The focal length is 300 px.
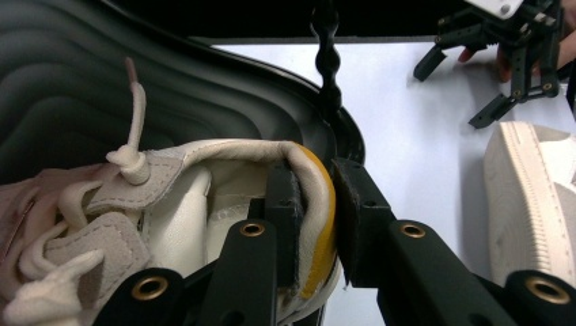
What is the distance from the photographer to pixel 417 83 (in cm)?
37.3

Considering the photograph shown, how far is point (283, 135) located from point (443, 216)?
0.17m

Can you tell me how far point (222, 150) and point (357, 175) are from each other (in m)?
0.05

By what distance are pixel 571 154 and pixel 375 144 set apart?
158 millimetres

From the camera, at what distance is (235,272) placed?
0.184 feet

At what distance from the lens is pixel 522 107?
12.73 inches

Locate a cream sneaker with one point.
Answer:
(204, 204)

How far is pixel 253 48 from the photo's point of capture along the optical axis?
484 mm

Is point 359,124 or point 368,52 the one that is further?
point 368,52

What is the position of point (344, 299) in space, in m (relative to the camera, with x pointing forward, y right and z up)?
(0.240, 0.046, -0.111)

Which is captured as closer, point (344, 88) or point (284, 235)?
point (284, 235)

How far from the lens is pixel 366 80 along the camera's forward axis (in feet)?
1.28

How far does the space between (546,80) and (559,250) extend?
0.556 feet

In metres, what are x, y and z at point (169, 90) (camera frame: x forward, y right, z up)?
(0.211, -0.086, 0.052)

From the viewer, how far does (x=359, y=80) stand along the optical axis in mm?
393

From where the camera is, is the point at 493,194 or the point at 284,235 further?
the point at 493,194

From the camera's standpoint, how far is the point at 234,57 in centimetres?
21.8

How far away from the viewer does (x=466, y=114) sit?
33.1cm
